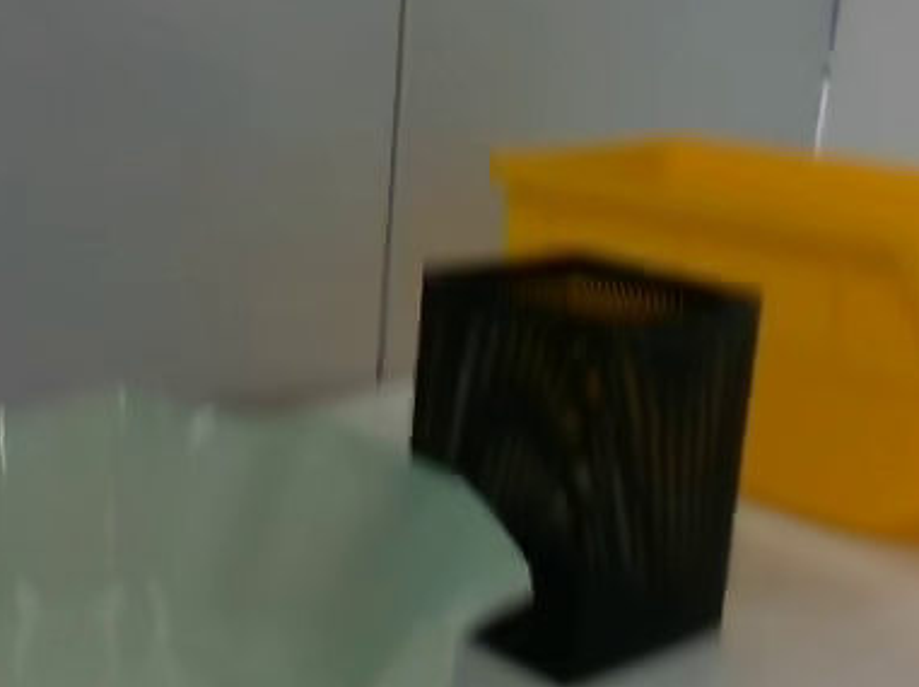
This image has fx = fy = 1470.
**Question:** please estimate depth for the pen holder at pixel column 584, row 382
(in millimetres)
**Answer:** ~386mm

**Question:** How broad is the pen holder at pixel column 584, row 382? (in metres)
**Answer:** ~0.094m

